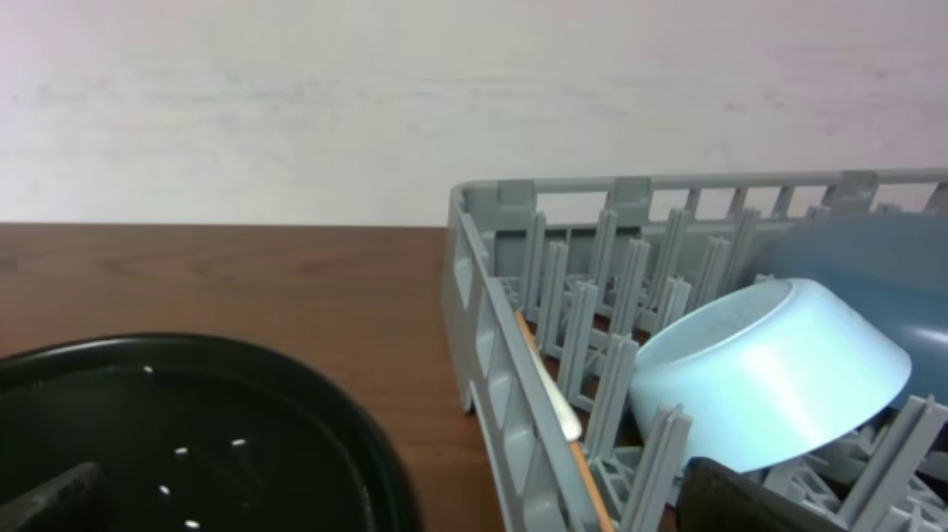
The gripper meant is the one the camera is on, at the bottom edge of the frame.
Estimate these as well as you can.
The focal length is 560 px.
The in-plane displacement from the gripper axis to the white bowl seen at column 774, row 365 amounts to 15.3cm to the right and 4.4cm down.
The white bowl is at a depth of 22.4cm.
